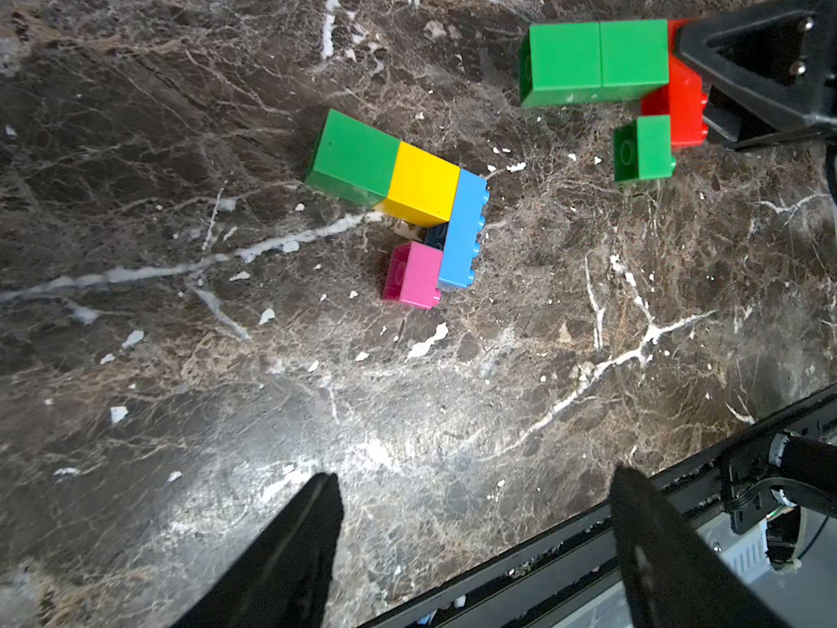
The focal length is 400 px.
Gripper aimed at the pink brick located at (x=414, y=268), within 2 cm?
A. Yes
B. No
B
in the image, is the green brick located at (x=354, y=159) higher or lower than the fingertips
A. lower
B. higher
B
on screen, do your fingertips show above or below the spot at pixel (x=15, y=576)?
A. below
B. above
B
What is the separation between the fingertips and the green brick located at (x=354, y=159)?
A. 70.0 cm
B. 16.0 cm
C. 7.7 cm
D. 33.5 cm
B
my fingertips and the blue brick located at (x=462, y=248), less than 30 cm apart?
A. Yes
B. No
A
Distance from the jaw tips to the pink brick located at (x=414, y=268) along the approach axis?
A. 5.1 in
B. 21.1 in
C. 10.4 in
A
